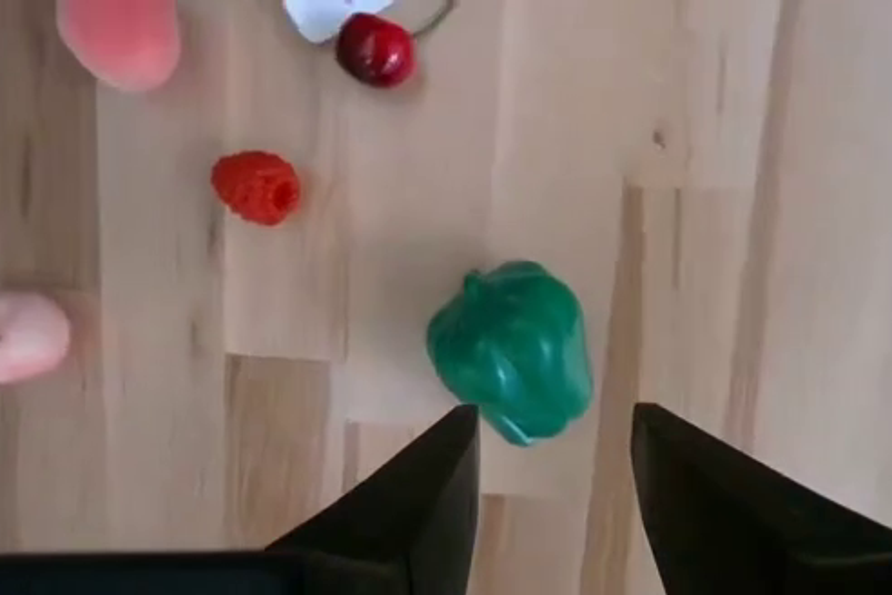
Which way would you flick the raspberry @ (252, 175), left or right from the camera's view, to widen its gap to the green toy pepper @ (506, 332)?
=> left
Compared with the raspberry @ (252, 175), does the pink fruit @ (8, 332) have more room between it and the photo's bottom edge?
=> no
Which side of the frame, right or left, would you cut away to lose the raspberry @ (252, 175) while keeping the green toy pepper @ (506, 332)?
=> left
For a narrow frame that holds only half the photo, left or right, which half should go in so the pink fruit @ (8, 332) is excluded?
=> right
